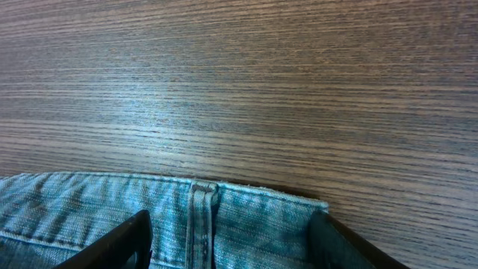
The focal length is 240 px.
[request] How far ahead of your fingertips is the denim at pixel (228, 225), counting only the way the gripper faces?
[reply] 0.009 m
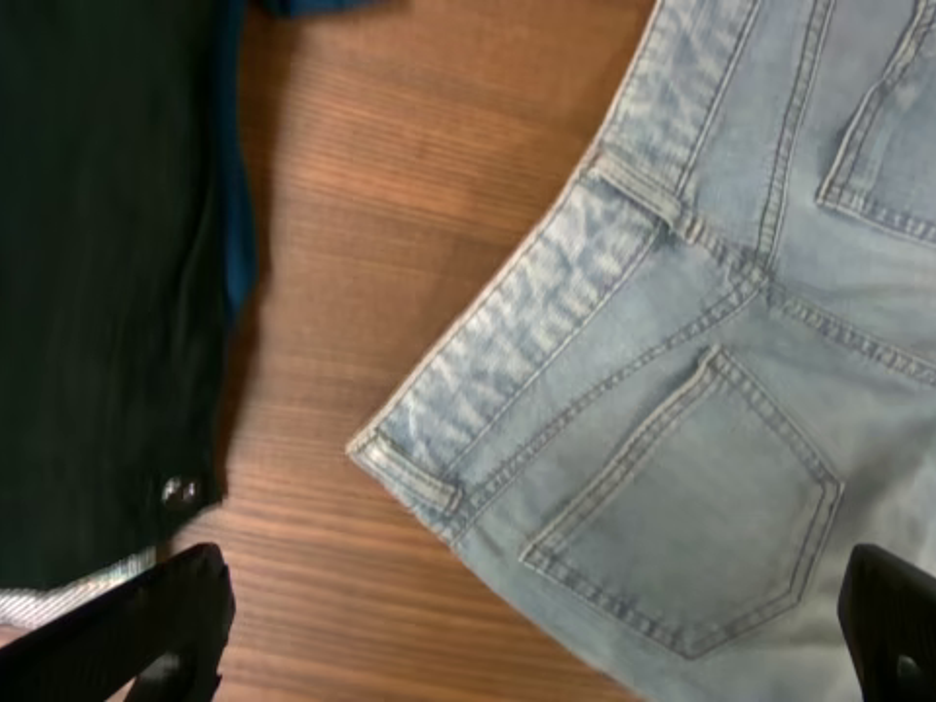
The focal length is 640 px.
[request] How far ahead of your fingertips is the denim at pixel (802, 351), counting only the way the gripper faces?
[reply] 0.197 m
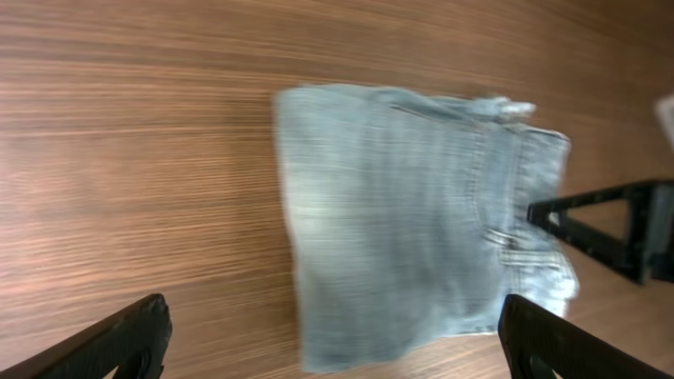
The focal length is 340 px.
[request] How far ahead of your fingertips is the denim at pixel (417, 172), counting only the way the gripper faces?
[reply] 0.204 m
